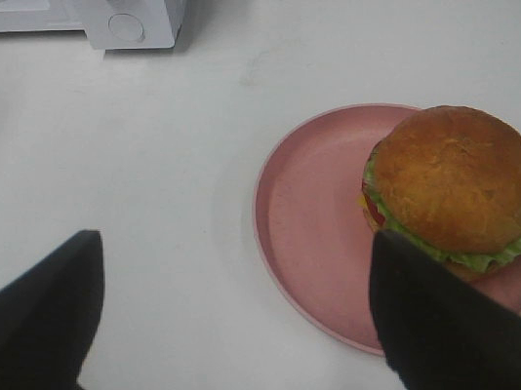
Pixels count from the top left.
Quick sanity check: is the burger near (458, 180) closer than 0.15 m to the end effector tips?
No

